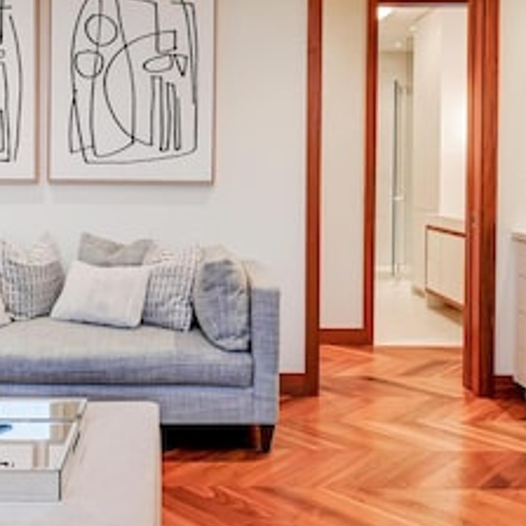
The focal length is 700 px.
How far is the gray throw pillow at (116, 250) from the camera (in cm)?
338.7
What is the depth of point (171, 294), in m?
3.180
